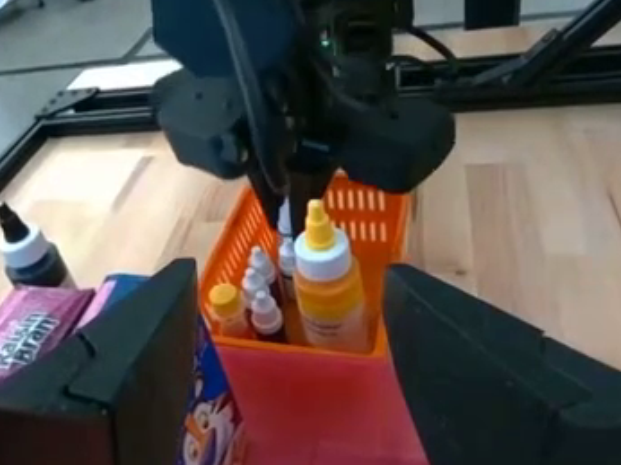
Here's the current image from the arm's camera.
**What distance separates the black cap from the camera?
A: 81.8 cm
B: 34.7 cm
C: 53.3 cm
D: 125.6 cm**
B: 34.7 cm

**Based on the hand-eye camera, up or down to aim at the tiny bottle at (266, 320)?
A: down
B: up**
A: down

**Measure the sideways offset of the black cap from the jaws.
A: 14.4 cm to the right
B: 14.4 cm to the left**
B: 14.4 cm to the left

**Is the small bottle at (327, 284) leftward or rightward of the gripper?
A: left
B: right**
B: right

